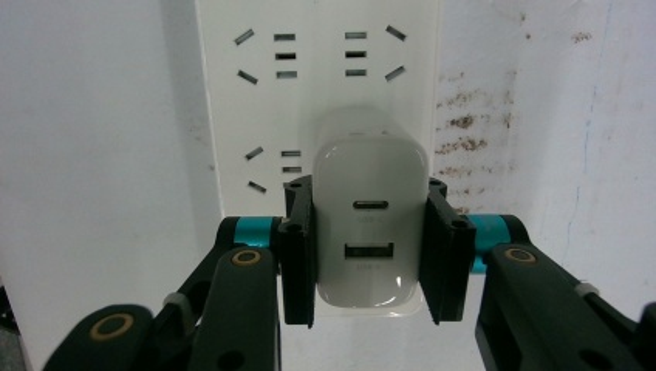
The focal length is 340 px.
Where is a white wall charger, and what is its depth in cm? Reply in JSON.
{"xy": [370, 176], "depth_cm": 8.8}
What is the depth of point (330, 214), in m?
0.092
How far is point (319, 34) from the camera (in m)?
0.118
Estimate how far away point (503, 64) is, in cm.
15.0
